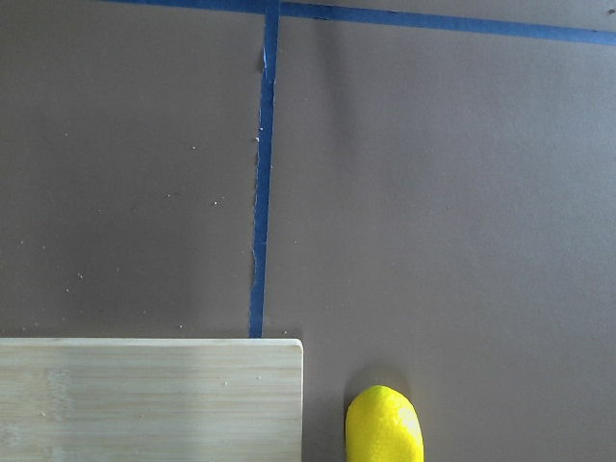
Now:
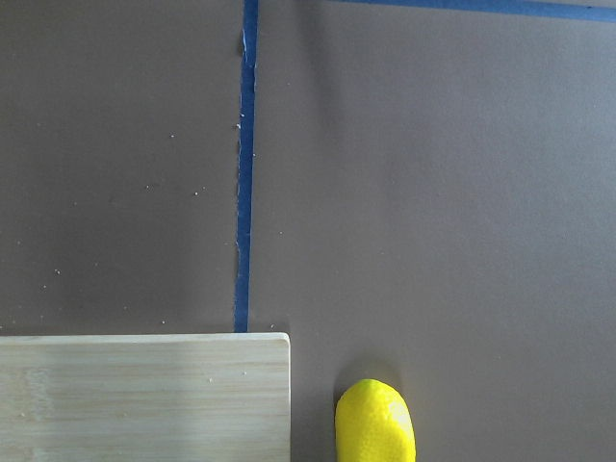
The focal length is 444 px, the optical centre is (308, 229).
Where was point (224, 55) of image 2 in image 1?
[245, 71]
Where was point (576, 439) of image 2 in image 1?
[579, 448]
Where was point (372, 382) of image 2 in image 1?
[382, 389]
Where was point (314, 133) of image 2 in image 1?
[329, 147]
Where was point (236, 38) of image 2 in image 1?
[257, 55]
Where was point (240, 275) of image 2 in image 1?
[255, 282]
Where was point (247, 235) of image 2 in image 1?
[264, 243]
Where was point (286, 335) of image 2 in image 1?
[299, 341]
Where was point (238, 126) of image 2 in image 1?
[257, 139]
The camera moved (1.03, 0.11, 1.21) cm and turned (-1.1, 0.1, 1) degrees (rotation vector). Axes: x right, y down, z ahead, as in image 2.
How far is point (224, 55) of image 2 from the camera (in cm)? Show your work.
Match in image 1: (245, 71)
Lens distortion: small
Without the rotation = (245, 71) rotated by (1.1, -0.1, -1) degrees = (241, 62)
Shift in x = 241 - 224 = 17 px
Pixels from centre = 241 - 308 = -67 px
Depth = (focal length × move right - pixels from centre × move ahead) / shift = (444 × 1.03 - (-67) × 1.21) / 17 = (457.32 - (-81.07)) / 17 = 538.39 / 17 = 31.7 cm
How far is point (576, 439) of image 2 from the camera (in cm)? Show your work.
Match in image 1: (579, 448)
Lens distortion: small
Without the rotation = (579, 448) rotated by (1.1, -0.1, -1) degrees = (579, 433)
Shift in y = 433 - 439 = -6 px, too small to triangulate
Depth ≈ 34.7 cm
